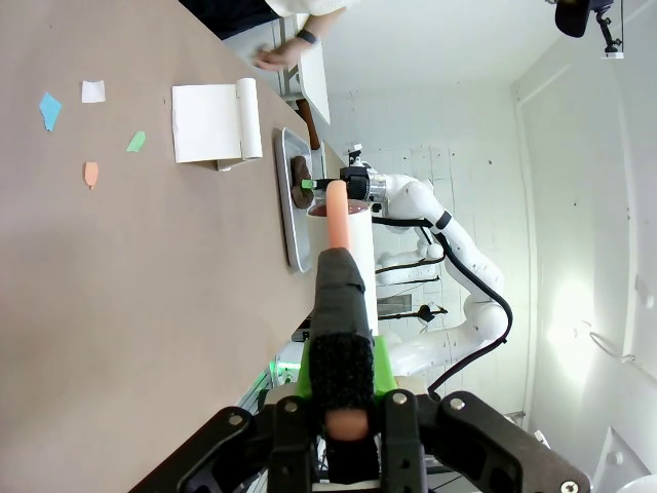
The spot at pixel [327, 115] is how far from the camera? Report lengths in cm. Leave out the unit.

183.7

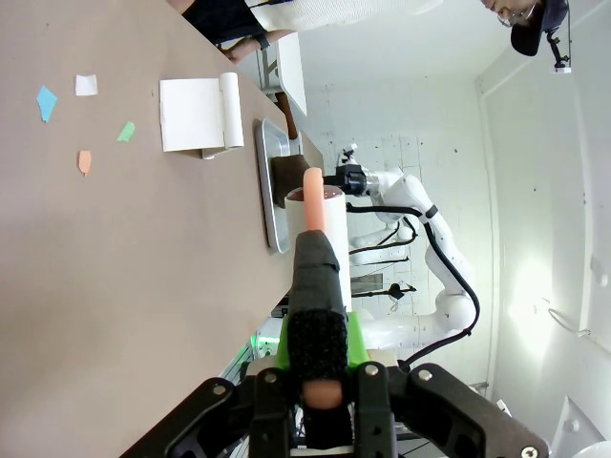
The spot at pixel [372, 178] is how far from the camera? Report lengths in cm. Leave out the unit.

97.0

